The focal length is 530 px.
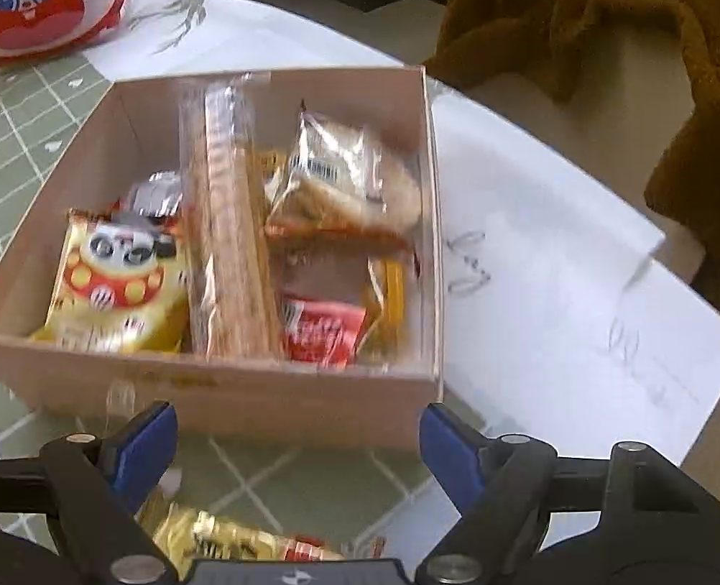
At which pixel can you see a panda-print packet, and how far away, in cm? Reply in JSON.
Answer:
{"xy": [118, 282], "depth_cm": 23.3}

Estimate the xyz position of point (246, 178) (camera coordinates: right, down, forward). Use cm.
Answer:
(-5.3, -5.4, 24.4)

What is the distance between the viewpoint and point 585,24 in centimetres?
51.7

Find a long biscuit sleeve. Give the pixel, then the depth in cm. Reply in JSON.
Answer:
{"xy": [229, 231], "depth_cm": 23.1}

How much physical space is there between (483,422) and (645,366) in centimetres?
9.5

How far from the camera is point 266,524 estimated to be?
20.7cm

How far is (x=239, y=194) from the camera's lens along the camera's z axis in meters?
0.239

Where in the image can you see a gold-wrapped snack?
(233, 540)

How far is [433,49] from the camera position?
193.6cm

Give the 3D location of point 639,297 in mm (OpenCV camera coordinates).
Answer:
(157, 3, 271)

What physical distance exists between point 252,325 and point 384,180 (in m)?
0.112

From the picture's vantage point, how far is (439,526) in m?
0.207

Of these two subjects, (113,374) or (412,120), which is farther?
(412,120)

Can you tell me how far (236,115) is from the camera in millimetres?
257

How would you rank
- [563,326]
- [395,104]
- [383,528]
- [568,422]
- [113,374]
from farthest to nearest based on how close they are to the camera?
1. [395,104]
2. [563,326]
3. [568,422]
4. [383,528]
5. [113,374]

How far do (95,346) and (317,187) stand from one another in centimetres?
12.9

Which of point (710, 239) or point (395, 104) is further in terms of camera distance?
point (710, 239)

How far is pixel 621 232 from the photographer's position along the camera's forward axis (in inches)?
11.45

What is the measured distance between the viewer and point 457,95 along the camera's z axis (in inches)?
14.64

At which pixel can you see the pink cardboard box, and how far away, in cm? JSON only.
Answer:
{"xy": [233, 389], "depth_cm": 18.5}

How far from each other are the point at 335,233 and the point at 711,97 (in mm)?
394
